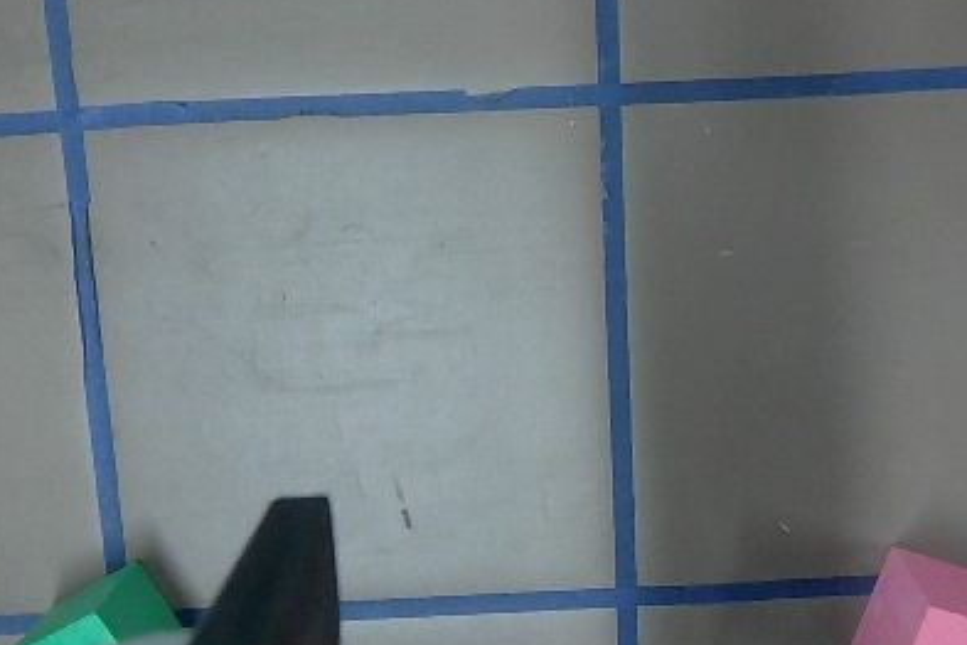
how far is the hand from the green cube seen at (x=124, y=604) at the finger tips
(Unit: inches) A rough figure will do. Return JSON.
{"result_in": 17}
